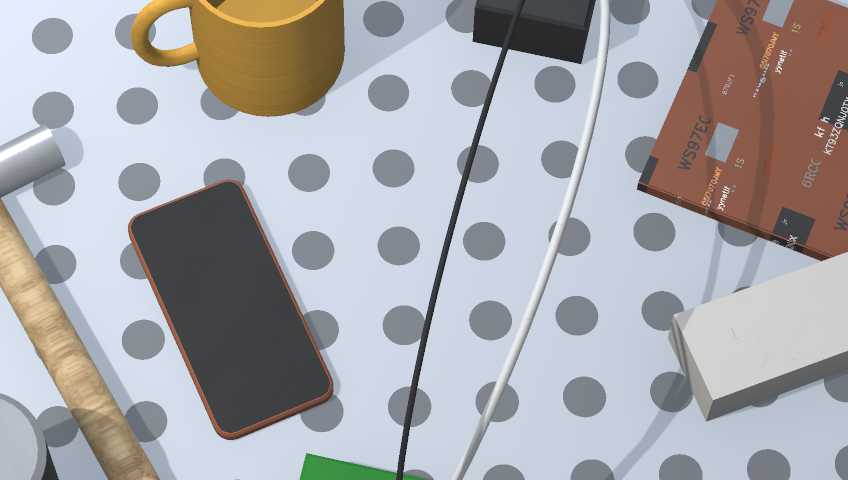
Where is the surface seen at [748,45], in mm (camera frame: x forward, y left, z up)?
(1614, -194, 116)

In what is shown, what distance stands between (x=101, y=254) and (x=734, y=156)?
0.373 metres

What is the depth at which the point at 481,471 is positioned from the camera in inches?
59.65

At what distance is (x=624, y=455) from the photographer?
4.987 feet

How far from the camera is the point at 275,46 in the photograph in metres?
1.521

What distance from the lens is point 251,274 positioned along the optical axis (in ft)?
5.092

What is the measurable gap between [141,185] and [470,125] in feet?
0.646

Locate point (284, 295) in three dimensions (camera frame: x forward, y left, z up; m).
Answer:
(1.547, 0.080, -0.032)

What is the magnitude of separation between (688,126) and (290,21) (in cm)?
25.3

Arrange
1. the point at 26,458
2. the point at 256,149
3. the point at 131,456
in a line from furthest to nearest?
the point at 256,149
the point at 131,456
the point at 26,458

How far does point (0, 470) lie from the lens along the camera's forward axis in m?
1.396

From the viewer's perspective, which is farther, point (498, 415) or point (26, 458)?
point (498, 415)

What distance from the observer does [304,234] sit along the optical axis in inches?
61.88

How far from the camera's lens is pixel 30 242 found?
156.7 centimetres

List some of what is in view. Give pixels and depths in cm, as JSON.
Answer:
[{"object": "phone", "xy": [230, 309], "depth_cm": 154.3}]

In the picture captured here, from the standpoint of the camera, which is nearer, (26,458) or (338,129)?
(26,458)

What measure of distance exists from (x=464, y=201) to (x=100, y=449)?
260 millimetres

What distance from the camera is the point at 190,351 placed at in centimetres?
153.3
